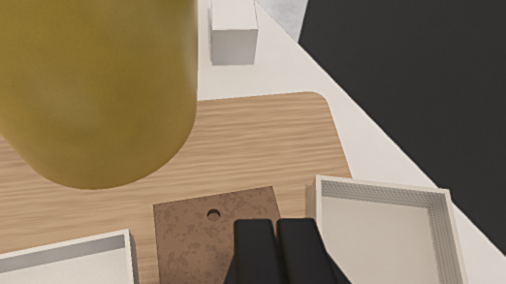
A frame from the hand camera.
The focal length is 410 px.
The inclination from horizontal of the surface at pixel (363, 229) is 0 deg.
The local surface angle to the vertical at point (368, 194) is 0 deg.
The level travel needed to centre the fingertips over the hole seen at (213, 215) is 4 cm.
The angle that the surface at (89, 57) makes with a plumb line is 1 deg.
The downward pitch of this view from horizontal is 58 deg.
